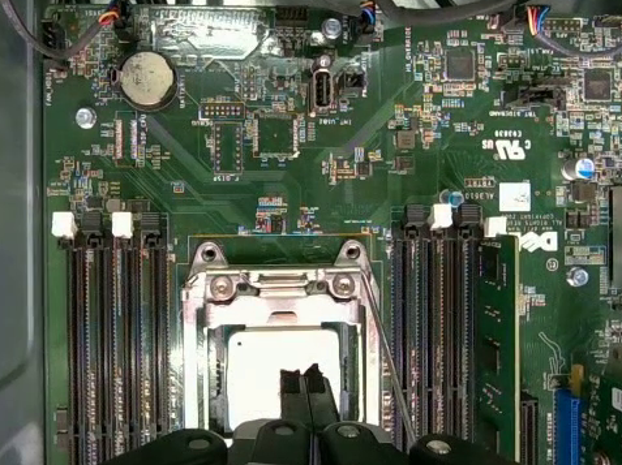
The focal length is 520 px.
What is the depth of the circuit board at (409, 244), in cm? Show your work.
Physical size: about 22.3 cm
Edges: (46, 244), (609, 244)
Size in pixels = 609 - 46 = 563 px
Distance = focal length * physical size / size in pixels = 520 * 22.3 / 563 = 20.6 cm
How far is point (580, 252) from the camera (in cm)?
20.9
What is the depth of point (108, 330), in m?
0.19
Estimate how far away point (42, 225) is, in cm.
19.4
